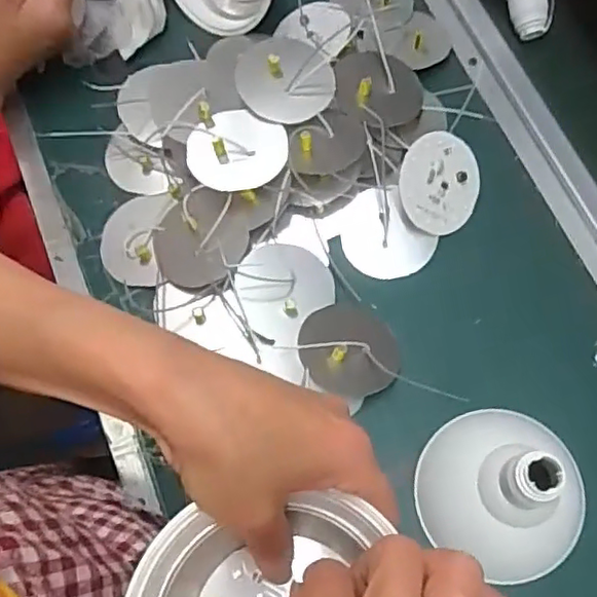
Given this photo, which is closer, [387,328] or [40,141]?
[387,328]

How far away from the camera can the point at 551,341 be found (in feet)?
1.51

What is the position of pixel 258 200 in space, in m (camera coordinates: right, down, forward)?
(-0.028, -0.070, 0.477)

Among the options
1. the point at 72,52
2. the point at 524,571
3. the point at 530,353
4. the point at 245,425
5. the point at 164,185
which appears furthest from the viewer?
the point at 72,52

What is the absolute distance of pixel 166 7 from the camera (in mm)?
609

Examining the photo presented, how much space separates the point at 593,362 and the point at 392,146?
0.748 ft

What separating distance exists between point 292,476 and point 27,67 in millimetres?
452

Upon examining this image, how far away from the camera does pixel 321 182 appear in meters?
0.48

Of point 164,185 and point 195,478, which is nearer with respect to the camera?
point 195,478

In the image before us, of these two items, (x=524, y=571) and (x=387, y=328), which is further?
(x=387, y=328)

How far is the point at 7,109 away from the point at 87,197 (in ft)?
0.36

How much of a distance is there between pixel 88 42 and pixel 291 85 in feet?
0.68

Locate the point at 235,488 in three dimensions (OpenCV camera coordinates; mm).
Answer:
(-22, 67, 221)

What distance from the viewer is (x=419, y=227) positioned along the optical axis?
48.6 centimetres

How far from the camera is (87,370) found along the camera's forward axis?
225 mm

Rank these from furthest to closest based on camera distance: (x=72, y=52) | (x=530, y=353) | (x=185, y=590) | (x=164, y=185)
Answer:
(x=72, y=52)
(x=164, y=185)
(x=530, y=353)
(x=185, y=590)

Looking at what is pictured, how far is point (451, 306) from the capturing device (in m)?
0.48

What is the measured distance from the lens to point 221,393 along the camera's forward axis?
222 mm

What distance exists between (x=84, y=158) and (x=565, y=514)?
1.480 feet

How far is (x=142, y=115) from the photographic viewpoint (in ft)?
1.75

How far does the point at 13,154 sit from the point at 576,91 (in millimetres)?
493

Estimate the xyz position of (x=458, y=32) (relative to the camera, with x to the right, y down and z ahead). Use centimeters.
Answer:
(13.9, -22.7, 55.8)
